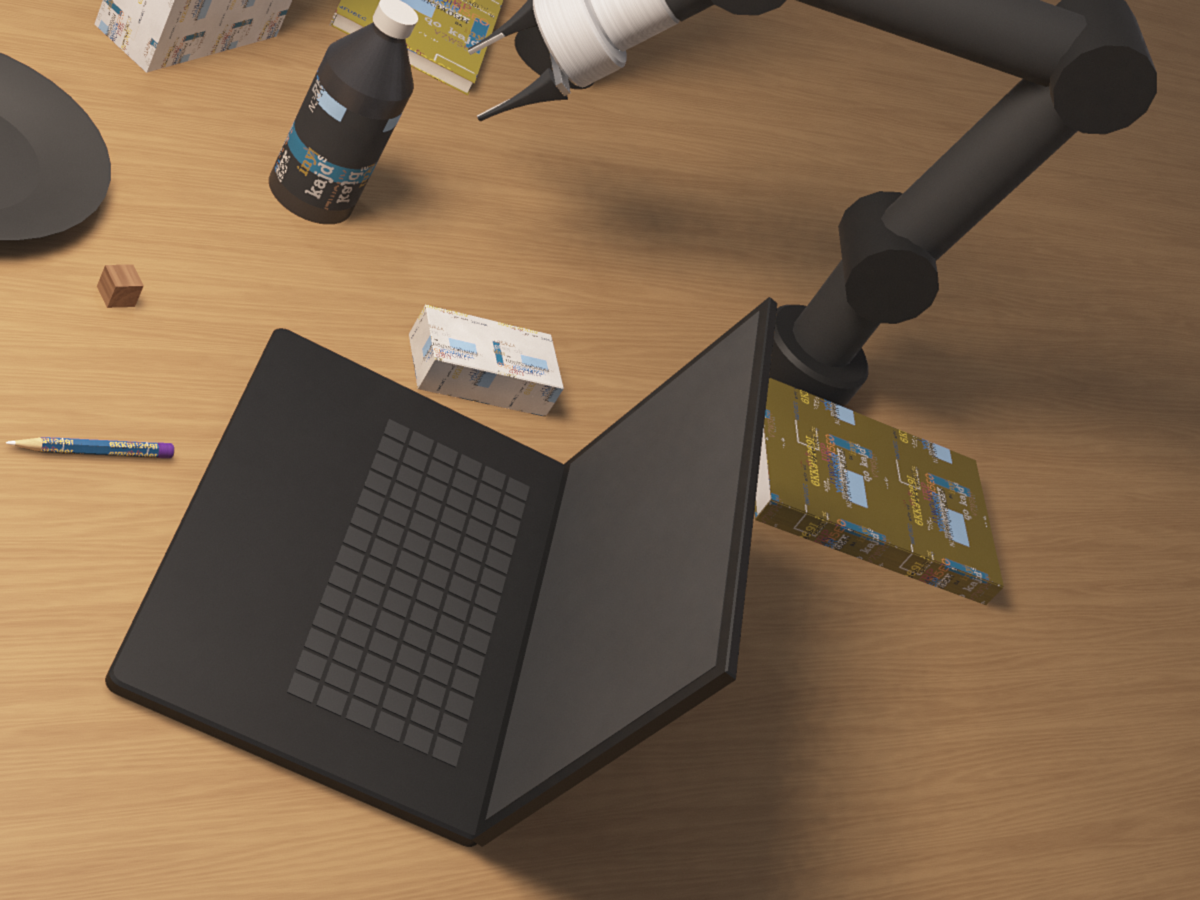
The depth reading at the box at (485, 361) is one hundred thirty-two centimetres.
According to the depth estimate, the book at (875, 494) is one hundred forty-five centimetres from the camera.
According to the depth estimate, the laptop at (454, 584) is one hundred eighteen centimetres from the camera.
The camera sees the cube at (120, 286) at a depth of one hundred twenty-one centimetres.
